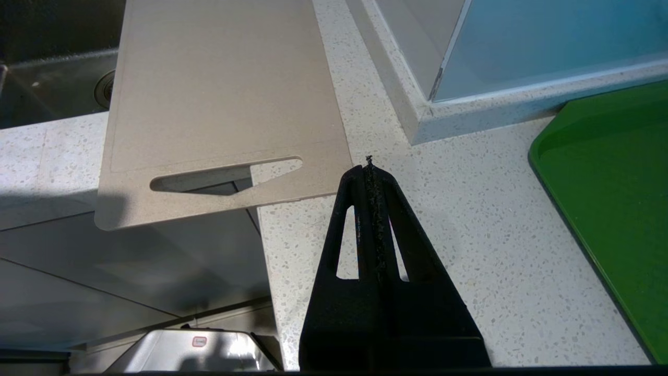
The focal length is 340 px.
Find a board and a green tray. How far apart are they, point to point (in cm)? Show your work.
Board: pixel (218, 98), depth ≈ 39.0 cm
Green tray: pixel (616, 198), depth ≈ 34.8 cm
Difference in the image plane ≈ 44.3 cm
Depth difference = 39.0 - 34.8 = 4.2 cm
Distance = √(difference in the image plane² + depth difference²) = √(44.3² + 4.2²) = 44.5 cm
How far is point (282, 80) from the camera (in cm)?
40.5
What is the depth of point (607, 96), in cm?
37.9
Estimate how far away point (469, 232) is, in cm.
32.5
